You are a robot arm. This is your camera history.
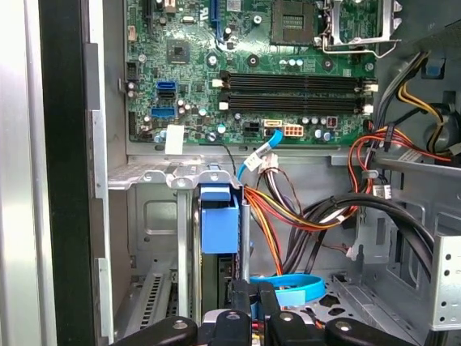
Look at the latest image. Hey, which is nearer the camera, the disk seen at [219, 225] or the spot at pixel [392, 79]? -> disk seen at [219, 225]
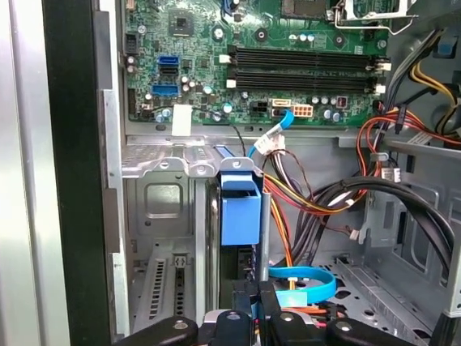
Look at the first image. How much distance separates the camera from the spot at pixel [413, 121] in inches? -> 14
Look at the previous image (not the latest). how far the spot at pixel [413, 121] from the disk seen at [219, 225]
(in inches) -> 11
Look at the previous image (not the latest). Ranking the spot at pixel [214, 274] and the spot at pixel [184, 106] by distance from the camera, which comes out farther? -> spot at pixel [184, 106]
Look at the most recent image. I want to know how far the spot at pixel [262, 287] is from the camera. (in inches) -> 6
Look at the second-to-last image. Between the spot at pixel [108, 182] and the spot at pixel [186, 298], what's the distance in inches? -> 3
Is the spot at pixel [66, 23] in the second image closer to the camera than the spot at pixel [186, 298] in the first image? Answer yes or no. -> yes
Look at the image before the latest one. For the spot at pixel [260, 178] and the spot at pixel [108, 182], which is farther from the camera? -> spot at pixel [260, 178]
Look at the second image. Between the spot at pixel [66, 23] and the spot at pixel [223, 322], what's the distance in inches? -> 5
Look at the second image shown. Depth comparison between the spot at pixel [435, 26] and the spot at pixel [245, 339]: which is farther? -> spot at pixel [435, 26]
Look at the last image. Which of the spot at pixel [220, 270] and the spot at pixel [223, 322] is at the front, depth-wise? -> spot at pixel [223, 322]
